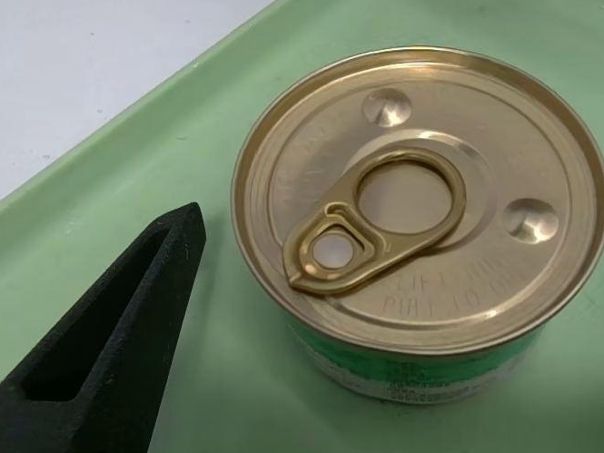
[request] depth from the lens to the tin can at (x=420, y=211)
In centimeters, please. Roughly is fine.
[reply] It's roughly 10 cm from the lens.
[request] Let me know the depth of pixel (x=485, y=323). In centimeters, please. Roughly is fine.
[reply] 9 cm, roughly.
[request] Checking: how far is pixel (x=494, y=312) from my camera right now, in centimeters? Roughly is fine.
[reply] Roughly 9 cm from the viewpoint.
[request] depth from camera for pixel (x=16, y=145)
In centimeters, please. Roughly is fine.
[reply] 17 cm from the camera.
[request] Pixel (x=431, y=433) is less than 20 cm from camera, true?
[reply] yes
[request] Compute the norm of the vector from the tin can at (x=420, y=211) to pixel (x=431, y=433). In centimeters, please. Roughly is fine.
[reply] About 5 cm apart.
